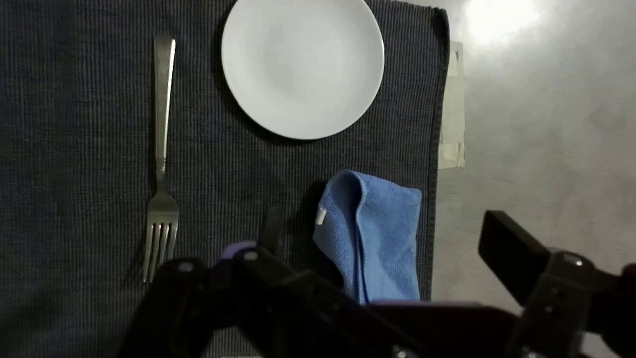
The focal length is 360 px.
Prompt: I'd like to know the distance between the surface at 467,71 and the surface at 126,47. Measure in inches. Roughly is fine. Leave out the unit.
Response: 12

Prompt: I'd like to know the distance between the surface at 210,211 and the surface at 129,333. Measure in inches. Roughly is fine. Leave out the unit.
Response: 9

Prompt: I'd like to know the distance between the surface at 355,239 and the surface at 137,322. Measure in inches. Roughly is fine. Leave out the unit.
Response: 9

Prompt: The surface at 93,332 farther than the surface at 137,322 by in inches? Roughly is fine. Leave out the unit.
Response: 9

Prompt: Tell me whether the surface at 126,47 is closer to the camera than the surface at 467,71. True or false?
Response: true

Prompt: What's the depth of the surface at 355,239 in this frame in inches? Roughly is fine. Leave out the unit.
Response: 12

Prompt: Check whether the distance from the camera to the surface at 210,211 is below 30 inches. True or false?
Response: true

